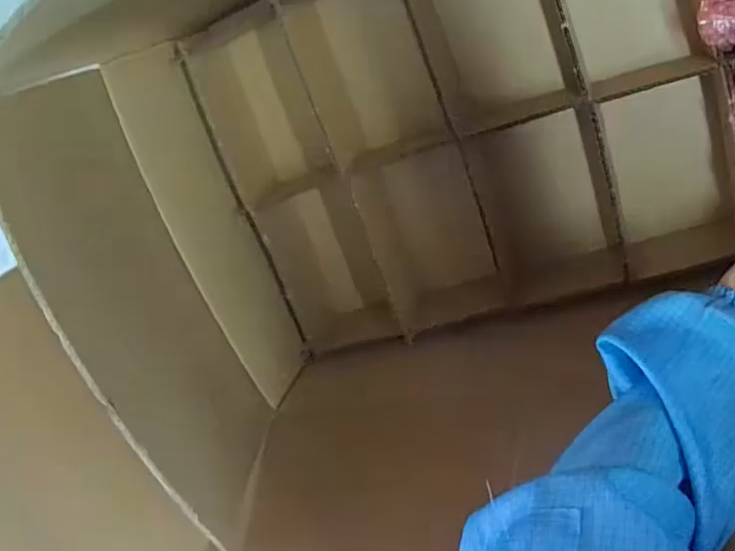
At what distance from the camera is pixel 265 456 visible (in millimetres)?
547

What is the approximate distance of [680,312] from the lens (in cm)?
34.3

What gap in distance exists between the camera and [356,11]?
1.877 ft

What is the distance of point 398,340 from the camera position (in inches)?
24.13

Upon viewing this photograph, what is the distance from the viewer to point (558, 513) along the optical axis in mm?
266

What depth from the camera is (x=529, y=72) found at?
1.770 feet

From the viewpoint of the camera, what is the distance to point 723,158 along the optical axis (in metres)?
0.49

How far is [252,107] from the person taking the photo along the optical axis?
0.64 meters
